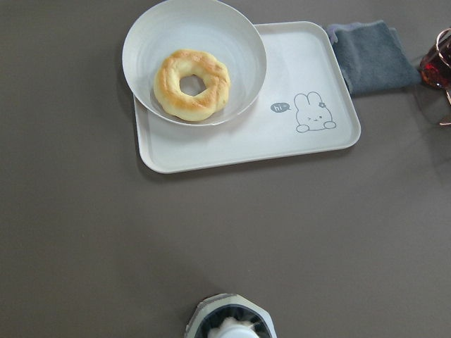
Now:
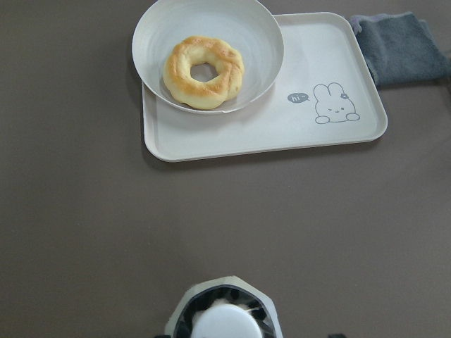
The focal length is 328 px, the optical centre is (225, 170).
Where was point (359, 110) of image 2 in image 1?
[335, 119]
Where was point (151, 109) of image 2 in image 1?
[143, 122]
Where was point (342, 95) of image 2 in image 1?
[320, 104]
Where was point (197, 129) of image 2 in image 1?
[188, 141]
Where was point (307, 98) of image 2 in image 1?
[288, 108]
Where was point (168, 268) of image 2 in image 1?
[168, 273]
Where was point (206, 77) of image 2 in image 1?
[194, 89]
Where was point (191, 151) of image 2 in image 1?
[183, 161]
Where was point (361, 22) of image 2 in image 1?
[337, 32]
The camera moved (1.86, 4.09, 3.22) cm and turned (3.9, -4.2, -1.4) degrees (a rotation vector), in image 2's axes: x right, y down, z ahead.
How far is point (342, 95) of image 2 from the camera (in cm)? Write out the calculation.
In image 1: (320, 104)
Lens distortion: small
Corrected for the turn = (320, 104) rotated by (-3.9, 4.2, 1.4) degrees = (347, 128)
Disparity in y = 128 - 95 = 33 px
Pixels from centre = 128 - 170 = -42 px
Depth = (focal length × move down - pixels from centre × move ahead) / disparity = (328 × 4.09 - (-42) × 3.22) / 33 = (1341.52 - (-135.24)) / 33 = 1476.76 / 33 = 44.8 cm
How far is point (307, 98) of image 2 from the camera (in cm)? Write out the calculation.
In image 1: (288, 108)
Lens distortion: small
Corrected for the turn = (288, 108) rotated by (-3.9, 4.2, 1.4) degrees = (314, 132)
Disparity in y = 132 - 98 = 34 px
Pixels from centre = 132 - 170 = -38 px
Depth = (focal length × move down - pixels from centre × move ahead) / disparity = (328 × 4.09 - (-38) × 3.22) / 34 = (1341.52 - (-122.36)) / 34 = 1463.88 / 34 = 43.1 cm
